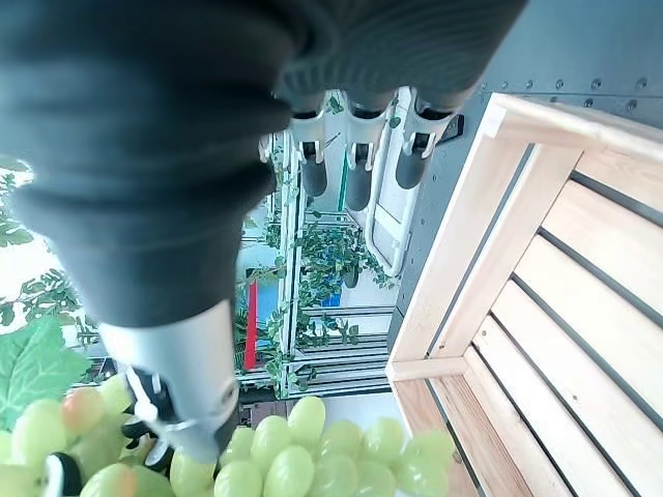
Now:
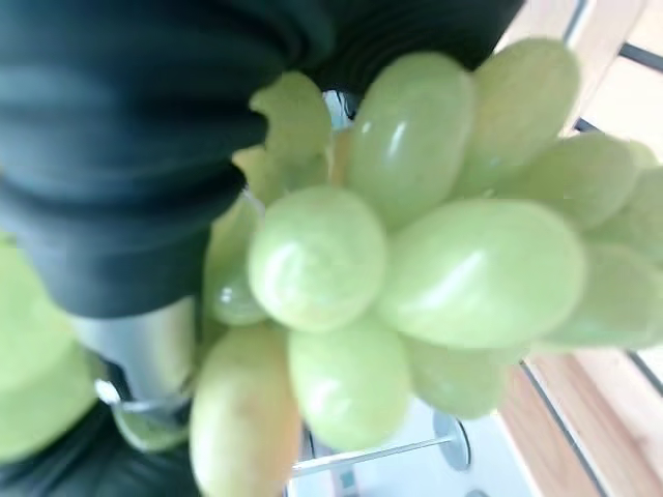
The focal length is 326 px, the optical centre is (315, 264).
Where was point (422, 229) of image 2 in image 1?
out of view
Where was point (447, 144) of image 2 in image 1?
[300, 478]
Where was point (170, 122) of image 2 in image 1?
on the gripper
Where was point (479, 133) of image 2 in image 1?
[318, 466]
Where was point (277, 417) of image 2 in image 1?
out of view
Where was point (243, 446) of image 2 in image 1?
out of view
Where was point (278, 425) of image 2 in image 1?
out of view
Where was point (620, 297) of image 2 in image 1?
out of view
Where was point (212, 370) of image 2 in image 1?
out of view
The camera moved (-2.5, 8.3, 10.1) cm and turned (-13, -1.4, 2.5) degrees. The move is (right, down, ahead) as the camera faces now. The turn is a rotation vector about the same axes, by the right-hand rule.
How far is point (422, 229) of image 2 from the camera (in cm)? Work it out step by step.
Same point in image 1: out of view, so can't triangulate
Depth ≈ 6.3 cm
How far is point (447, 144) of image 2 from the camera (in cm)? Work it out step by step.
Same point in image 1: (300, 478)
Lens distortion: small
Corrected for the turn = (300, 478) rotated by (13, 1.4, -2.5) degrees = (316, 385)
Parallax in y = 385 − 144 = 241 px
Pixels from centre = 385 − 264 = 121 px
Depth = (focal length × move down − pixels from centre × move ahead) / parallax = (326 × 8.3 − 121 × 10.1) / 241 = (2705.8 − 1222.1) / 241 = 1483.7 / 241 = 6.2 cm
